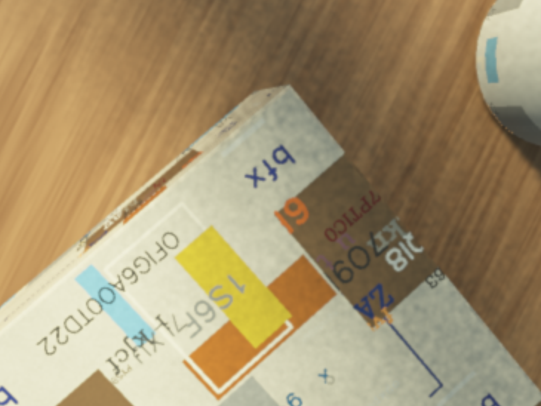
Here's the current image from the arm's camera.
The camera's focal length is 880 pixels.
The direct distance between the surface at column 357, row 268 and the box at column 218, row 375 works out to 1.6 inches.
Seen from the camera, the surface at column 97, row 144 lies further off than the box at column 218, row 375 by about 1.8 inches.
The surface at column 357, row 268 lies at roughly 8.1 inches from the camera.
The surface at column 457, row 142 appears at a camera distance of 10.5 inches.
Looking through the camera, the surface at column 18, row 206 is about 9.7 inches away.
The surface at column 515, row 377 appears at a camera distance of 8.5 inches.
